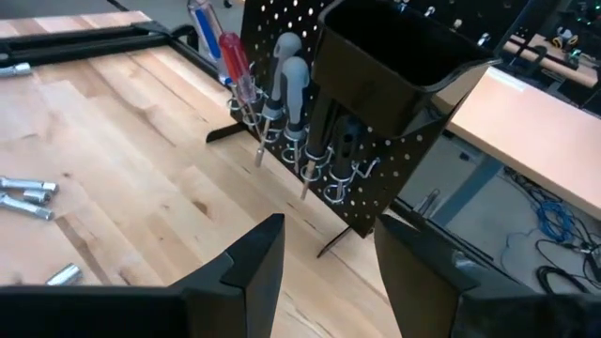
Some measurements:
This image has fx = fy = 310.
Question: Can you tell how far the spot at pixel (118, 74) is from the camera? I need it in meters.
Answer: Estimated at 0.564 meters.

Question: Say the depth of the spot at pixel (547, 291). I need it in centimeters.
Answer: 155.9 centimeters.

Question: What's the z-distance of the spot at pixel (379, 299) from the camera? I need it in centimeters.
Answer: Estimated at 37.0 centimeters.

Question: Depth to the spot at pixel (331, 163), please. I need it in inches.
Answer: I'd estimate 14.2 inches.

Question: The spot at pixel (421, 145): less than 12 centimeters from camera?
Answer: No

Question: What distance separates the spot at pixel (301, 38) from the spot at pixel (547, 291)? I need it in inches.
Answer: ~75.6 inches

